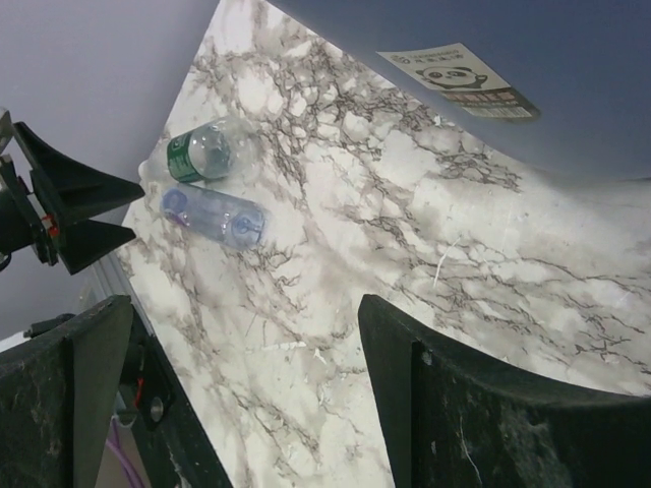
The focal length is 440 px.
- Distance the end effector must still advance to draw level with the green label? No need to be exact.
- around 0.34 m
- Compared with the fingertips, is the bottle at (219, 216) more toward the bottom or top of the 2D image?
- top
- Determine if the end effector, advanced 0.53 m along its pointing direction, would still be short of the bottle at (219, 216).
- no
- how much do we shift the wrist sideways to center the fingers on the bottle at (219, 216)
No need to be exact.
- left 0.04 m
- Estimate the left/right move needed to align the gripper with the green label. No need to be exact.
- left 0.09 m
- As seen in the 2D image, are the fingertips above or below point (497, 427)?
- above
